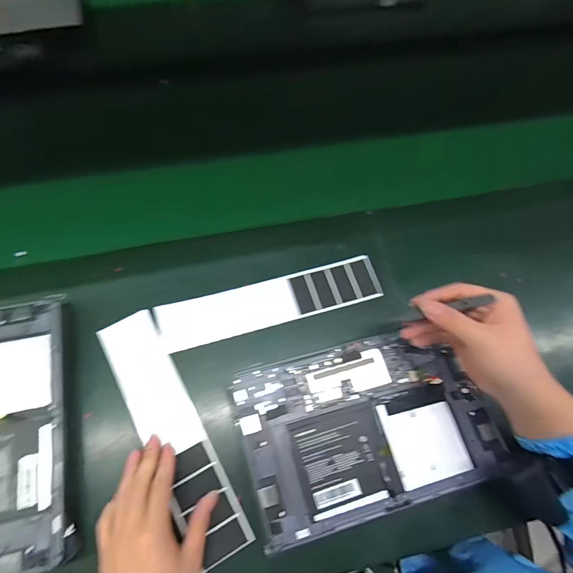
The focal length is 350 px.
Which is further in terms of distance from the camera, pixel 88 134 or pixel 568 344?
pixel 88 134

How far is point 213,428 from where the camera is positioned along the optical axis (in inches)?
14.49

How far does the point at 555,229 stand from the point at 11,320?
0.77m

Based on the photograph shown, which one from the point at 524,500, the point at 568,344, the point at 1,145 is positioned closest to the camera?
the point at 524,500

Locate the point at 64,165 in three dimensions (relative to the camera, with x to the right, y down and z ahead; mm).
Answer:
(-357, -192, 558)

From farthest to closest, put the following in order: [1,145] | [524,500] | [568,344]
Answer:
1. [1,145]
2. [568,344]
3. [524,500]

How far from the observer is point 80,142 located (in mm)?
564

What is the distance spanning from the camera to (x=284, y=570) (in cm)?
34.7

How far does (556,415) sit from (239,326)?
1.059 feet

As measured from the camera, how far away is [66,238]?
54.7 centimetres

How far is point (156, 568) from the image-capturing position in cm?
27.0

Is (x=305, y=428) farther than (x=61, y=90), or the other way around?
(x=61, y=90)

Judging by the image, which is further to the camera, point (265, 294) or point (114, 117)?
point (114, 117)

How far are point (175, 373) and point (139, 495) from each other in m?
0.12

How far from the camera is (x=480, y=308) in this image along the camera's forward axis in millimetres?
342

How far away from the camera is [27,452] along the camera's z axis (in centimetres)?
31.7

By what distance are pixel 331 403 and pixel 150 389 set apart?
0.646 ft

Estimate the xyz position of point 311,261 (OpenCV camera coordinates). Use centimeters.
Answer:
(3.2, -3.1, 46.9)

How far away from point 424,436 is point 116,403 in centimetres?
33.0

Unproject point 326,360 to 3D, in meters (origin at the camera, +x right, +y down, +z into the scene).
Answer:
(0.043, 0.081, 0.384)

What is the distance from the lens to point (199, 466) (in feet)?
1.15

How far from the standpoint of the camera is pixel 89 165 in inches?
22.61

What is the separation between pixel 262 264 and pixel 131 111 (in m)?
0.36
